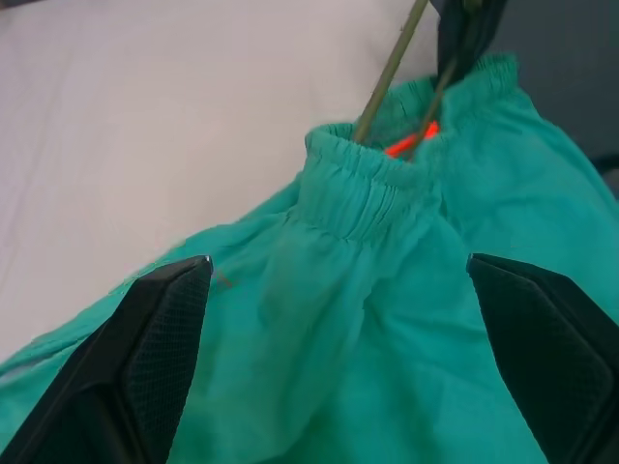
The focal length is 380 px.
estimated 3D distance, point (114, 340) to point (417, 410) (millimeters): 129
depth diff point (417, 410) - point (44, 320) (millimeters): -66
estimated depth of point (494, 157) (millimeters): 204
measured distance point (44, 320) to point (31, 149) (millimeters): 173
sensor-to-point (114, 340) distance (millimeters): 63
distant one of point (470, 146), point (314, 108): point (314, 108)
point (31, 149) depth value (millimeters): 314
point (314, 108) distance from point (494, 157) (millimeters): 139
